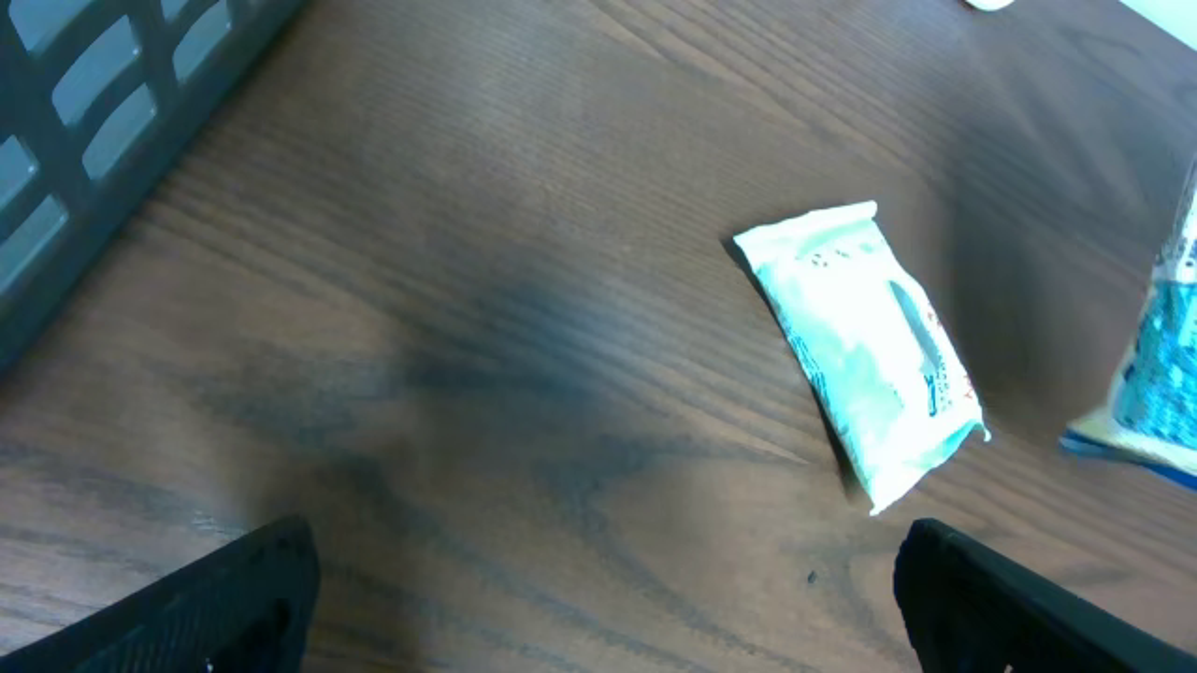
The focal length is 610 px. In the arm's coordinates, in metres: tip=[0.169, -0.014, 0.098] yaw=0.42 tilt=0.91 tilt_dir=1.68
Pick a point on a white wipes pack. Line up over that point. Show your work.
White wipes pack: pixel (866, 337)
Spot straight below the gripper: (474, 570)
Error right in the picture ≈ 0.145 m
Error up in the picture ≈ 0.090 m
Picture right, in the arm's axes = (cos(yaw), sin(yaw)) = (cos(0.42), sin(0.42)) = (0.913, 0.408)
Picture up, in the arm's axes = (-sin(yaw), cos(yaw)) = (-0.408, 0.913)
Move = error right × picture right + error up × picture up = 0.145 × (0.913, 0.408) + 0.090 × (-0.408, 0.913) = (0.096, 0.141) m
Goal = tip + move = (0.169, -0.014) + (0.096, 0.141) = (0.265, 0.127) m
Distance to move = √(0.096² + 0.141²) = 0.171 m
Already lined up (within 0.02 m)? 0.171 ≥ 0.02, so no
